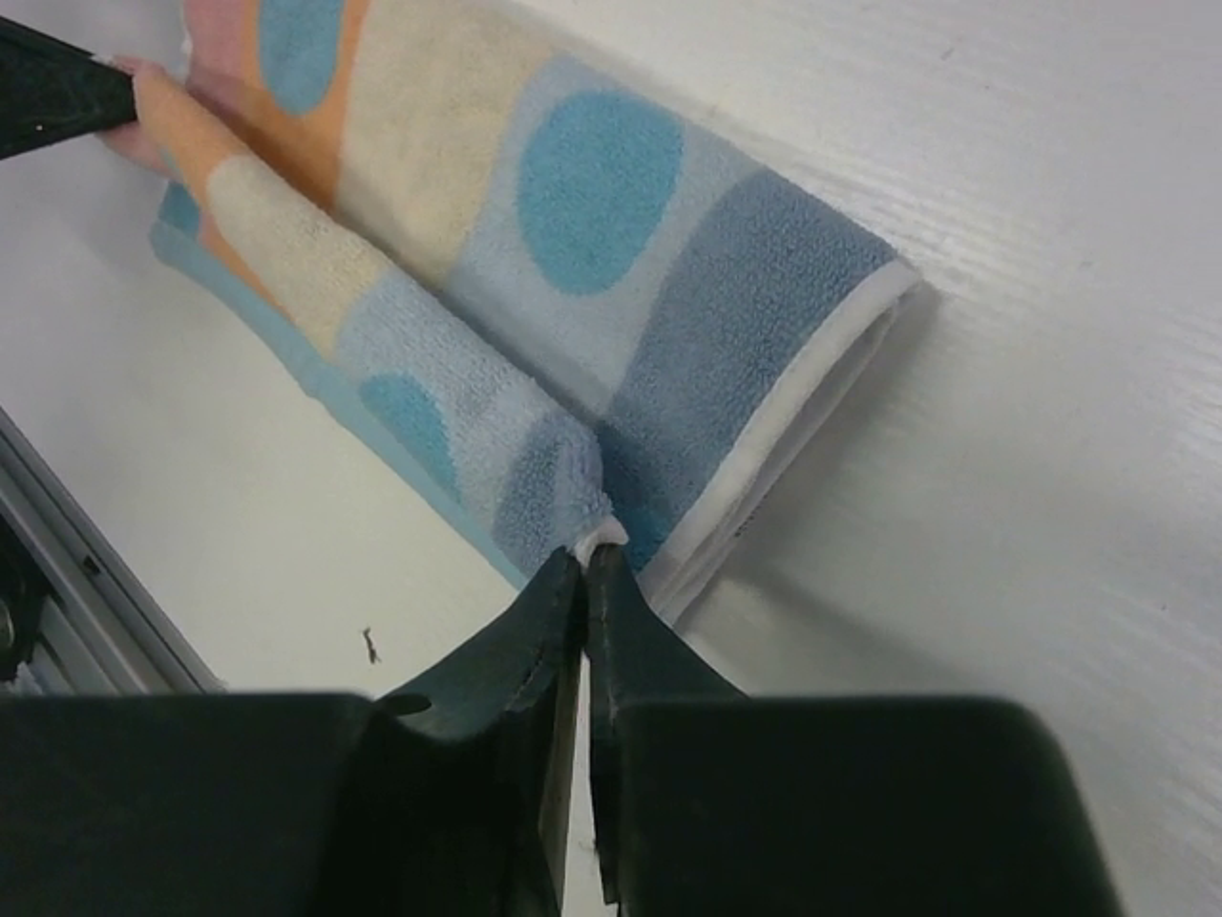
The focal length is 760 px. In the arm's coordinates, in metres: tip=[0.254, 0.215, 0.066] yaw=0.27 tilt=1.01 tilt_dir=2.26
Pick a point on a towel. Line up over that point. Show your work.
Towel: at (573, 249)
Spot straight below the gripper: (637, 552)
Error right in the picture ≈ -0.018 m
Error up in the picture ≈ 0.069 m
Picture right, in the arm's axes = (cos(yaw), sin(yaw)) = (cos(0.27), sin(0.27)) = (0.964, 0.267)
Picture up, in the arm's axes = (-sin(yaw), cos(yaw)) = (-0.267, 0.964)
Move = error right * picture right + error up * picture up = -0.018 * (0.964, 0.267) + 0.069 * (-0.267, 0.964) = (-0.036, 0.062) m
New position = tip + move = (0.254, 0.215) + (-0.036, 0.062) = (0.218, 0.277) m
Length of the move = sqrt((-0.036)^2 + 0.062^2) = 0.072 m
Lined up already (within 0.02 m)? 0.072 >= 0.02, so no
